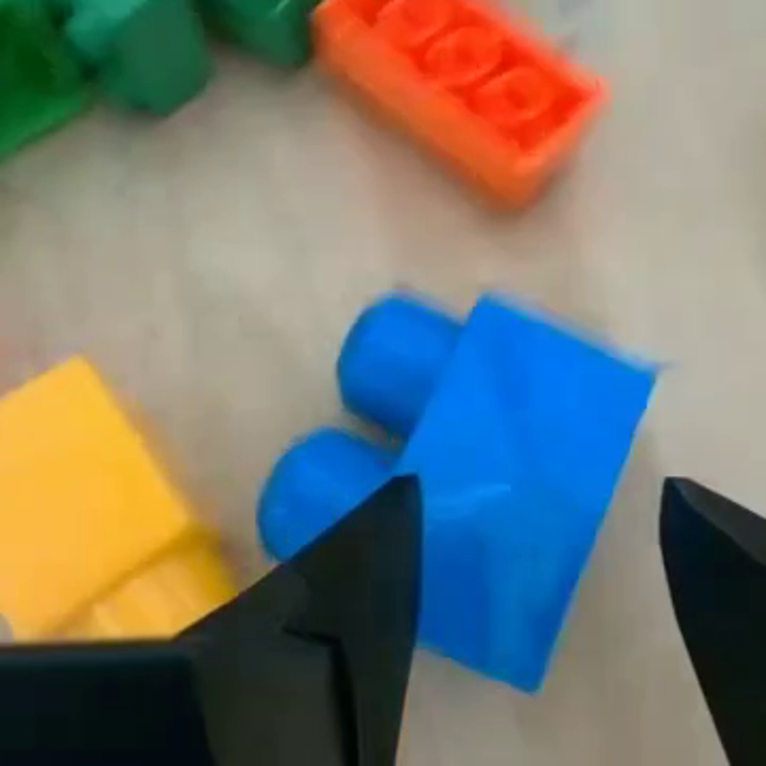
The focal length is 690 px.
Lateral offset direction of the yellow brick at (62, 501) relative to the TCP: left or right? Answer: Left.
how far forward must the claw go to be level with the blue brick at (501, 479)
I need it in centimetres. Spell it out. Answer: One centimetre.
